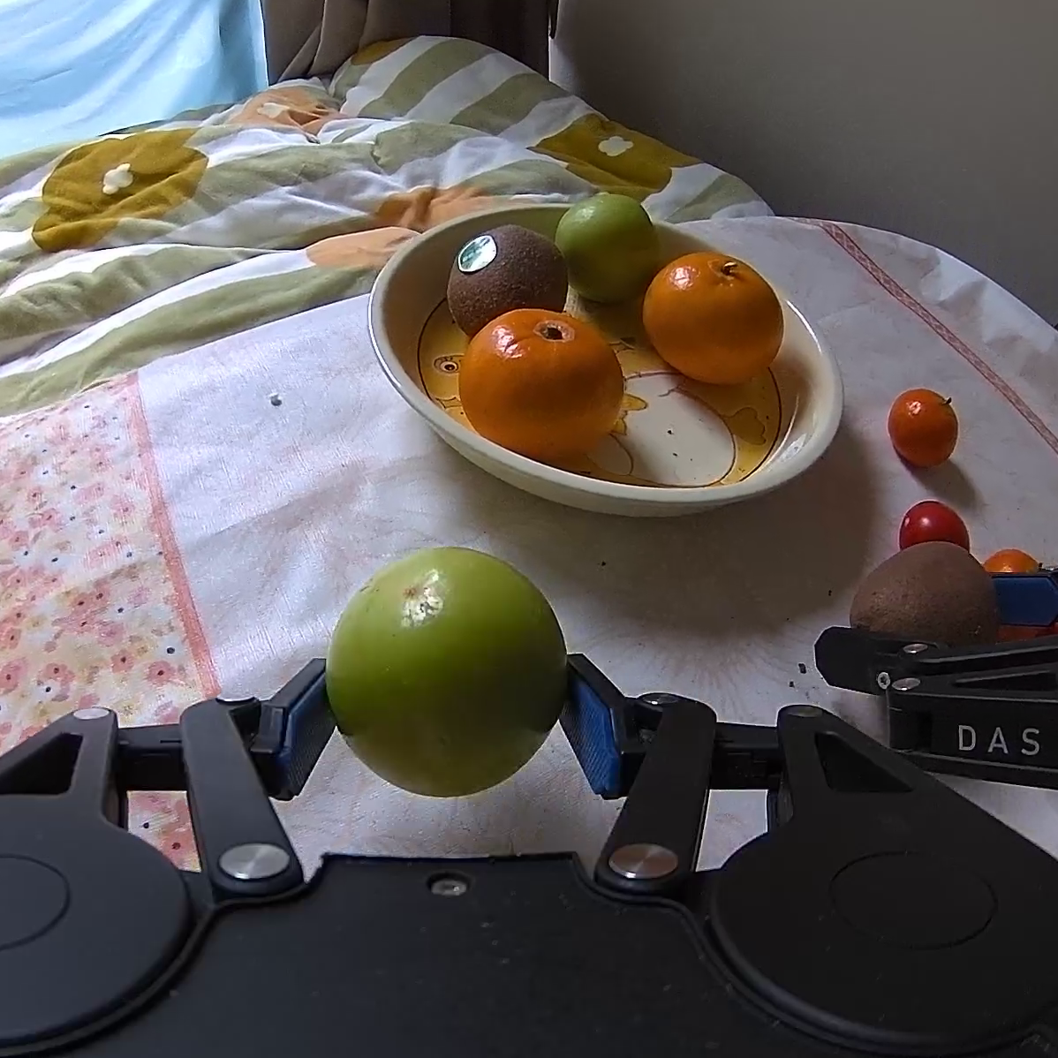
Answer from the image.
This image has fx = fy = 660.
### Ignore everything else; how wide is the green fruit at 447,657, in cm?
4.6

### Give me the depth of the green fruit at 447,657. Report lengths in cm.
11.3

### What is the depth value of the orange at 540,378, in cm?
20.7

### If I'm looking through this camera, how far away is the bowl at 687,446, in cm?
24.5

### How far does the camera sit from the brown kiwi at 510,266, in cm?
24.9

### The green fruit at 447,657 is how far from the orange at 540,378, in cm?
12.0

